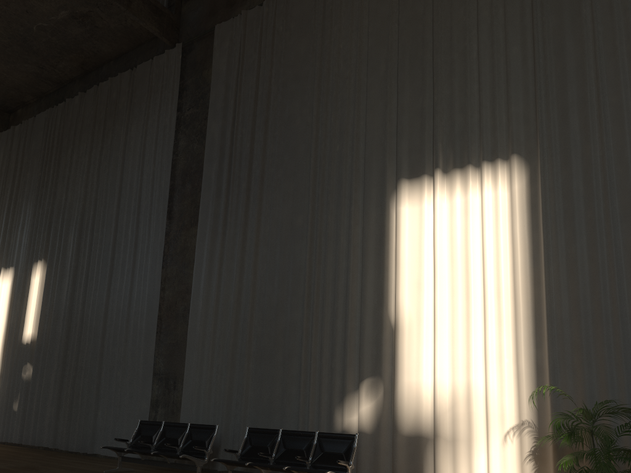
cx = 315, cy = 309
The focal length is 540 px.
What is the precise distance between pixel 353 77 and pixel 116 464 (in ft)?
25.7

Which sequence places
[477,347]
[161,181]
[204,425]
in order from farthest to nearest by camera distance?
[161,181]
[204,425]
[477,347]

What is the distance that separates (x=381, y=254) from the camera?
7843 mm

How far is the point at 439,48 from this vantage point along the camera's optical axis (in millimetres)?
7844

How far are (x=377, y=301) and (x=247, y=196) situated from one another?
337 centimetres

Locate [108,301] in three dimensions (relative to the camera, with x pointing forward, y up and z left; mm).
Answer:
(11363, 172, 4338)

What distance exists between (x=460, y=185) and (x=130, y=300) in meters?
6.91

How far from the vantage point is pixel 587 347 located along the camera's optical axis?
20.1 feet

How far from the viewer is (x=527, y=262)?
21.9ft

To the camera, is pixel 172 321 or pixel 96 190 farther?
pixel 96 190

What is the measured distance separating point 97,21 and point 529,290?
36.2 ft

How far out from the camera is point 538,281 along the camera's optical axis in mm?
6574

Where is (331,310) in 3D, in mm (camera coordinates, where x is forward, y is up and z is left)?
(8199, -6, -247)

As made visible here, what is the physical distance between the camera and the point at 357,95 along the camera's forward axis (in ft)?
28.1

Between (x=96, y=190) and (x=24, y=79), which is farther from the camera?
(x=24, y=79)

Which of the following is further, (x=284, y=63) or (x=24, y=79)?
(x=24, y=79)

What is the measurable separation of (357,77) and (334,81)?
45cm

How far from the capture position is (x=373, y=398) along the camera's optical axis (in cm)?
753

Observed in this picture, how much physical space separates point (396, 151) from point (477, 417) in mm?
4038

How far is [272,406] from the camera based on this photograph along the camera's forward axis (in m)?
8.46

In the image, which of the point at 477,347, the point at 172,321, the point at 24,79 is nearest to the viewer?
the point at 477,347

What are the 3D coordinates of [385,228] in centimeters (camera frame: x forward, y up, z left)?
(786, 117, -101)

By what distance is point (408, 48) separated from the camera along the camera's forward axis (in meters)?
8.22
